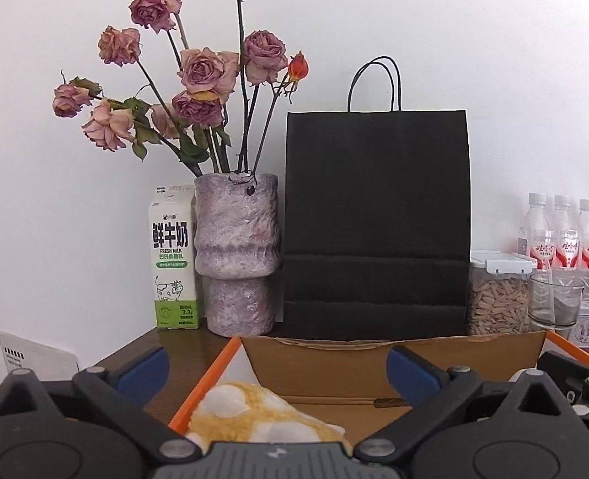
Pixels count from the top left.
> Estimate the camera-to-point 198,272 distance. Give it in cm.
52.3 cm.
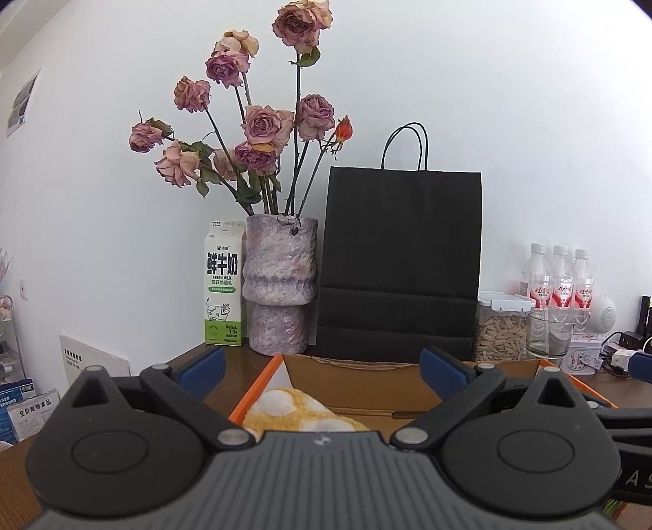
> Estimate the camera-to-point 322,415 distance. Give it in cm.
17.6 cm.
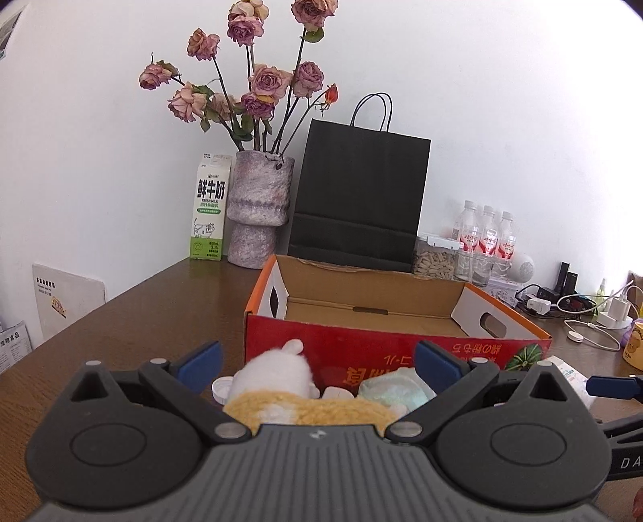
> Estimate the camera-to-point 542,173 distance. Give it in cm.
65.1 cm.
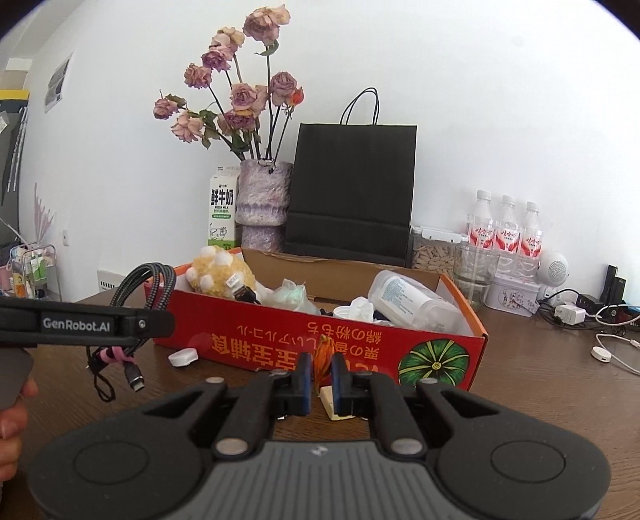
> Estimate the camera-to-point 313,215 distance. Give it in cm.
59.5 cm.
